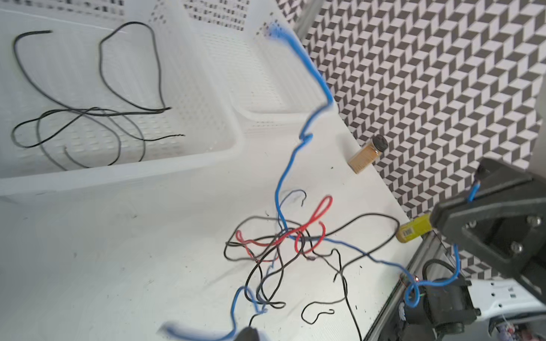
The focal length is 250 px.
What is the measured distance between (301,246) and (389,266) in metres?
0.233

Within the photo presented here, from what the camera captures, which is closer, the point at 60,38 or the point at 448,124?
the point at 60,38

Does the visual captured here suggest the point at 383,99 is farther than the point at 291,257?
Yes

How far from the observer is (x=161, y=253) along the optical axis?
0.369 metres

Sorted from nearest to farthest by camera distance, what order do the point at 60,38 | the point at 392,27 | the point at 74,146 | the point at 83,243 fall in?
the point at 83,243 → the point at 74,146 → the point at 60,38 → the point at 392,27

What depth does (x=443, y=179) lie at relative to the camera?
614 mm

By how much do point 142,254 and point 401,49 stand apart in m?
0.699

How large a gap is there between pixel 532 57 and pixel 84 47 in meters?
0.820

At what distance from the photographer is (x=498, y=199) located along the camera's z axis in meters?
0.137

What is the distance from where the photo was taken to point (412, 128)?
65.0 cm

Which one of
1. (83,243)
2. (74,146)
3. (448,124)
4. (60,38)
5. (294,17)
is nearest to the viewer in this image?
(83,243)

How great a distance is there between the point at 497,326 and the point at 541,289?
640 millimetres

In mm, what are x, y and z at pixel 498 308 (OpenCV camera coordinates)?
(378, 217, 342)

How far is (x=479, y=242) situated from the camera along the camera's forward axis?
15.0cm

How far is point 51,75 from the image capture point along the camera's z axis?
0.444 metres

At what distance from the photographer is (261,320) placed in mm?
368

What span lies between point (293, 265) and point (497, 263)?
325 millimetres

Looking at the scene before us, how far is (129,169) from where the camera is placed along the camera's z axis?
0.312 metres

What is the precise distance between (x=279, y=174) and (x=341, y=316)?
28.0 centimetres

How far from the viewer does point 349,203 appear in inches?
22.83

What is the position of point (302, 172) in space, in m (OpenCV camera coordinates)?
(0.073, 0.006, 0.567)

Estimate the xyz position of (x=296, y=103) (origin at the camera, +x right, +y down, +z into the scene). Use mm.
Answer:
(66, -154, 645)

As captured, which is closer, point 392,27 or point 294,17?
point 392,27
